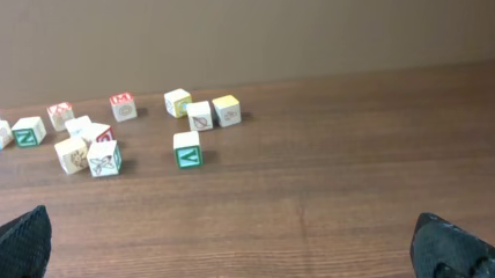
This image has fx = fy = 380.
is the pale cube at (104, 158) on the gripper's right side
True or false?
False.
